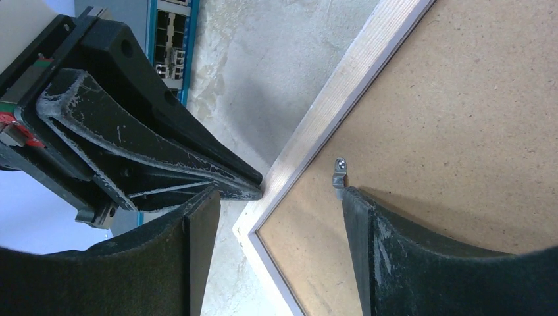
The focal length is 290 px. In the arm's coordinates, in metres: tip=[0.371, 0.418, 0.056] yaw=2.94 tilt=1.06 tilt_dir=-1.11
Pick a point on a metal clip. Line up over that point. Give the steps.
Metal clip: pixel (339, 174)
Where the gripper would land: (315, 184)
Error right in the image ≈ 0.019 m
Error up in the image ≈ 0.009 m
Image right, in the arm's axes = (cos(yaw), sin(yaw)) = (cos(2.94), sin(2.94)) = (-0.980, 0.200)
Image up, in the arm's axes = (-sin(yaw), cos(yaw)) = (-0.200, -0.980)
Move = error right · image right + error up · image up = 0.019 · (-0.980, 0.200) + 0.009 · (-0.200, -0.980) = (-0.020, -0.005) m
Target = tip + move = (0.371, 0.418) + (-0.020, -0.005) = (0.351, 0.413) m
Distance to move = √((-0.020)² + (-0.005)²) = 0.021 m
Lined up to begin with (within 0.02 m)? 0.021 ≥ 0.02, so no
